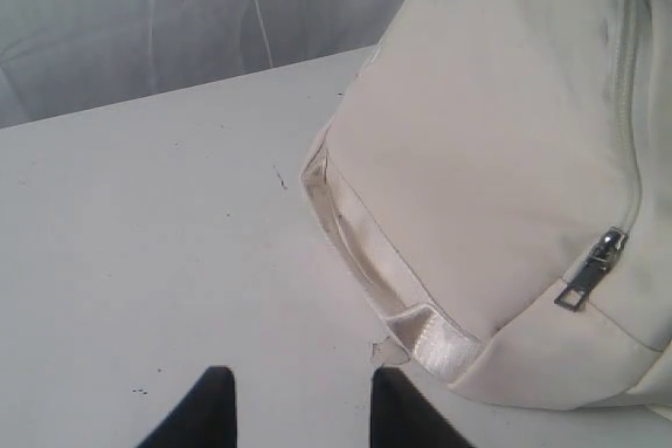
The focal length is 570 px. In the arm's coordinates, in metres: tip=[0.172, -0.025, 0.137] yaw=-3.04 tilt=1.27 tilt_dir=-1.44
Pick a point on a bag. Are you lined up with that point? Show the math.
Bag: at (485, 177)
Where the gripper would land if lowered straight down: below the picture
Gap right in the picture ≈ 0.087 m
Gap up in the picture ≈ 0.176 m
Picture right, in the arm's axes = (cos(yaw), sin(yaw)) = (cos(-3.04), sin(-3.04)) = (-0.995, -0.101)
Picture up, in the arm's axes = (-sin(yaw), cos(yaw)) = (0.101, -0.995)
Move = gap right * picture right + gap up * picture up = 0.087 * (-0.995, -0.101) + 0.176 * (0.101, -0.995) = (-0.069, -0.184) m
New position = tip + move = (0.172, -0.025) + (-0.069, -0.184) = (0.103, -0.209) m
Length of the move = sqrt((-0.069)^2 + (-0.184)^2) = 0.197 m
Lined up (within 0.02 m)? 0.197 >= 0.02, so no
